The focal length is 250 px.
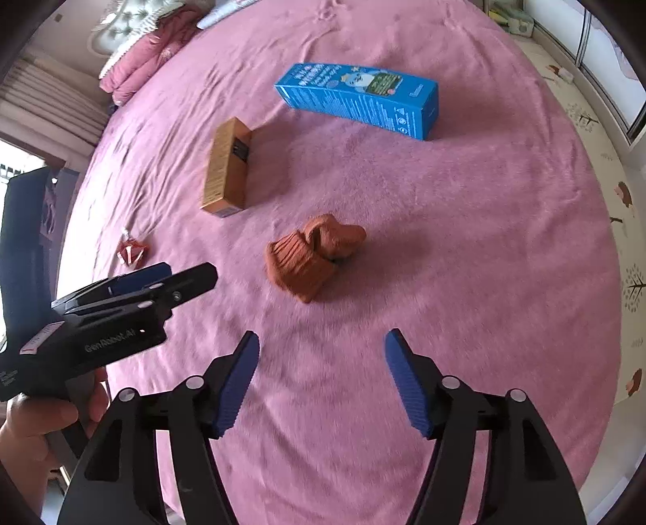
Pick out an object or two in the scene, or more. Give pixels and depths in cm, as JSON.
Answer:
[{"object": "pink bedspread", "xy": [464, 242], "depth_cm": 17.3}, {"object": "bundled orange-brown cloth", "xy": [313, 252], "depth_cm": 18.1}, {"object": "blue carton", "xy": [359, 99], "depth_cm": 18.7}, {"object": "tan carton", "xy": [226, 167], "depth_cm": 23.8}]

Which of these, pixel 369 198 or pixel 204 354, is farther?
pixel 204 354

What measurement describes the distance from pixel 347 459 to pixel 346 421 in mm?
41

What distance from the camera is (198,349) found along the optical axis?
254 millimetres

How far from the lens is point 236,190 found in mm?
251

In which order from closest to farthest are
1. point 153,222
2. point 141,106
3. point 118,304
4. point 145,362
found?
point 118,304, point 145,362, point 153,222, point 141,106

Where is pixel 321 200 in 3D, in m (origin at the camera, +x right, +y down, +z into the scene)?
(0.001, -0.066, 0.225)

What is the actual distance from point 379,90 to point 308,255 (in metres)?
0.161

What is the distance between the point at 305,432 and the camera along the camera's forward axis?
18.9 cm

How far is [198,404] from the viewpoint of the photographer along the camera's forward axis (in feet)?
0.207

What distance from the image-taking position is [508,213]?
16.0cm

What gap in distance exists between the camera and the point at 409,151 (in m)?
0.201

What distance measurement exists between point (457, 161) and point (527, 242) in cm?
9.4

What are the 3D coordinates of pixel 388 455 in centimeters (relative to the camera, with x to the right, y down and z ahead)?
(5.6, 15.3, 15.9)

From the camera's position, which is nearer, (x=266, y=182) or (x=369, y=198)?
(x=369, y=198)

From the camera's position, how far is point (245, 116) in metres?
0.297

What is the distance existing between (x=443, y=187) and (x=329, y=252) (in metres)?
0.115

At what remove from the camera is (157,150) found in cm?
40.5
